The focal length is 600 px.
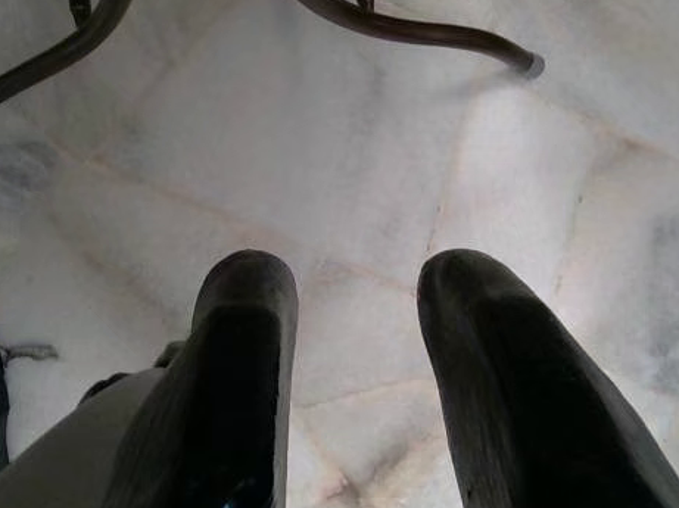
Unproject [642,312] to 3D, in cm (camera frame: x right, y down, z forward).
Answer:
(32.7, 6.3, 66.0)

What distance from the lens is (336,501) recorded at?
0.633 m

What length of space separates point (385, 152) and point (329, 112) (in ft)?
0.246

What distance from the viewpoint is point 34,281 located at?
622 millimetres

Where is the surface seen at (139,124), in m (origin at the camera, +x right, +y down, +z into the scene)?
(-0.213, -0.138, 0.632)

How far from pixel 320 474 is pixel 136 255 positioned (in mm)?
298

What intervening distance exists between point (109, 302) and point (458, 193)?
0.386 metres

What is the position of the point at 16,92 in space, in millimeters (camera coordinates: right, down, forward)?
(-293, -147, 537)

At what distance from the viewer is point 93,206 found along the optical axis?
626 mm

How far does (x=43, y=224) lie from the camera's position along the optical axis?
24.54 inches

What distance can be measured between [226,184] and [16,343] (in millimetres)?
271

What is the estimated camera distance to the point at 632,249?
66.2 centimetres

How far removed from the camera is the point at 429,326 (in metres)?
0.098

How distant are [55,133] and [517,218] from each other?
50.1cm

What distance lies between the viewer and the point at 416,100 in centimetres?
66.0

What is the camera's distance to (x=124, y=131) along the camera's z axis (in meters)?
0.631

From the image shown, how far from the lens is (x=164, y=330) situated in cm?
62.7

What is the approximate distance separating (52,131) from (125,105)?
0.082 m
